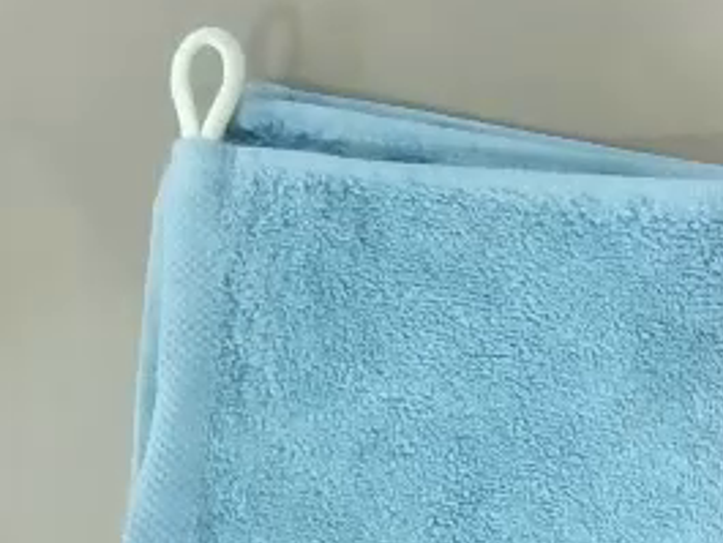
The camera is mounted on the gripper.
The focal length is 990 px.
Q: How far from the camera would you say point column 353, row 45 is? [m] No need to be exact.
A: 0.27 m
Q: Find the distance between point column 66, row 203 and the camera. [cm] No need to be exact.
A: 33 cm
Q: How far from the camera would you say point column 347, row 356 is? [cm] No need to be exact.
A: 26 cm
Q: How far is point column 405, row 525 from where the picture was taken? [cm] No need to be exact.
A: 26 cm
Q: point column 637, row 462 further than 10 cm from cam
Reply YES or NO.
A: YES
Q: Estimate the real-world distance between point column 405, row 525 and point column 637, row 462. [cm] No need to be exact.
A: 7 cm
